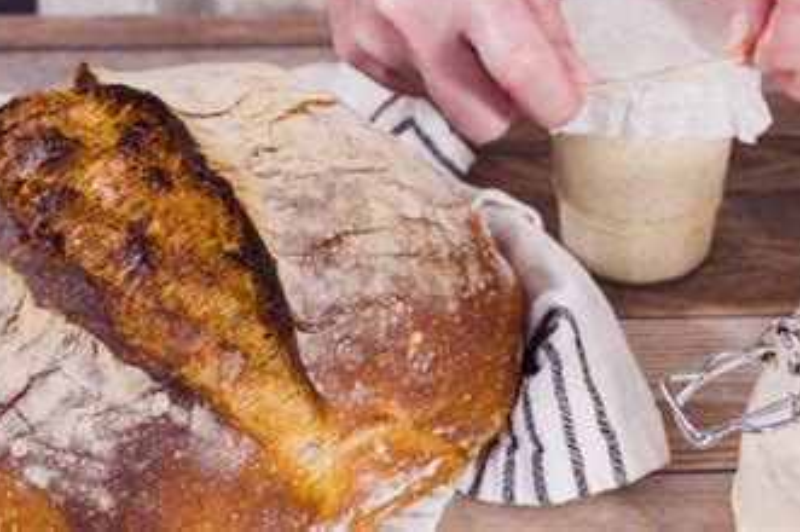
The true width of the small glass jar near column 639, row 201 is 79 mm.
Seen from the camera, the white cloth cover near column 661, row 66 lies at a depth of 1182 mm.
distance from the white and black striped towel near column 566, row 339 to the white cloth cover near column 661, row 66 is roughly 138 mm
